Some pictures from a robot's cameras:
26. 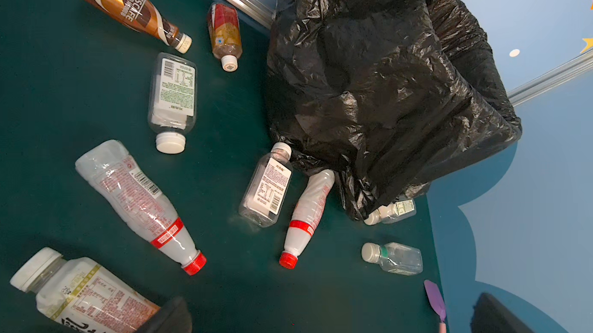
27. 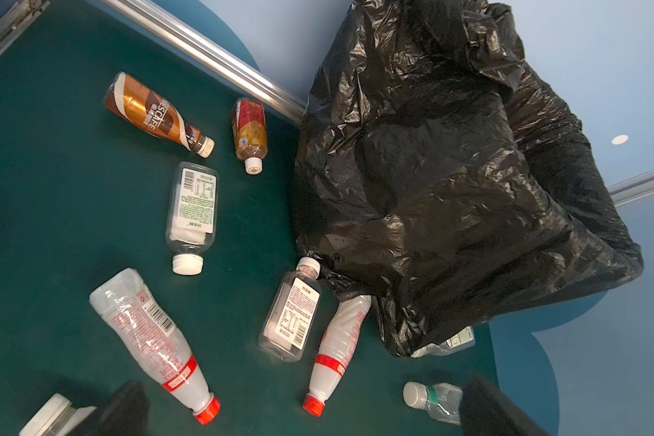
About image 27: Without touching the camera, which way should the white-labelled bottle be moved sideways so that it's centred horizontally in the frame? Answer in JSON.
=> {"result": "right"}
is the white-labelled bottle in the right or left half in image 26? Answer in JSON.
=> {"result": "left"}
